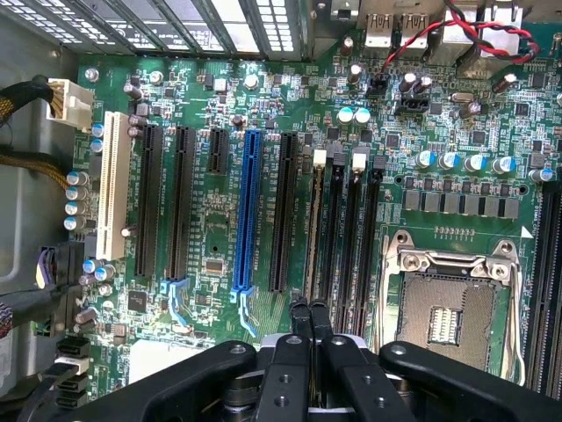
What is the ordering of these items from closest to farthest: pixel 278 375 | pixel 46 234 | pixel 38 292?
1. pixel 278 375
2. pixel 38 292
3. pixel 46 234

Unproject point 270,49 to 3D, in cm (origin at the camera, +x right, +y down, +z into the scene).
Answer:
(-0.5, -8.9, 18.5)

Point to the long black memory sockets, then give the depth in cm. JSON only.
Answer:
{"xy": [351, 238], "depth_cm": 19.4}

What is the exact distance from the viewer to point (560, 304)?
7.27 inches

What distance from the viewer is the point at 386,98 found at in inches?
7.61

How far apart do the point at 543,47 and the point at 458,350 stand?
0.552 ft

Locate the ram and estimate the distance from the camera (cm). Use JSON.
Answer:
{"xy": [313, 229], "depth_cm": 19.5}

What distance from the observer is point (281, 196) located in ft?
0.642

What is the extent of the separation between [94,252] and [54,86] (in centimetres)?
9.7

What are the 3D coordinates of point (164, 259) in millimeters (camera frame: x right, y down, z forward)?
(-71, 27, 210)

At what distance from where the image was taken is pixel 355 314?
0.197 metres

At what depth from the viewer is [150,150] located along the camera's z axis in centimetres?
19.9

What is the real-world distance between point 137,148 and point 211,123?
48 millimetres

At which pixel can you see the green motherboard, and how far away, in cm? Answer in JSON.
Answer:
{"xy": [211, 98], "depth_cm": 20.5}

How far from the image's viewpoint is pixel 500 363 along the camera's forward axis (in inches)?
7.47

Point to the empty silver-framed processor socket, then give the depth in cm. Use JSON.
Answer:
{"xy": [450, 303], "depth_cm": 19.1}

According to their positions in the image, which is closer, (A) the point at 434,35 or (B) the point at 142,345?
(A) the point at 434,35

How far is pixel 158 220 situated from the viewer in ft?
0.688

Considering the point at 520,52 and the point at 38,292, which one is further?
the point at 520,52

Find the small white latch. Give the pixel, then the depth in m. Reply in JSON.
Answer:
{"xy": [318, 157], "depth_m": 0.181}

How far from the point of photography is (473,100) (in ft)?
0.617

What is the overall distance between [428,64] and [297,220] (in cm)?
11.3
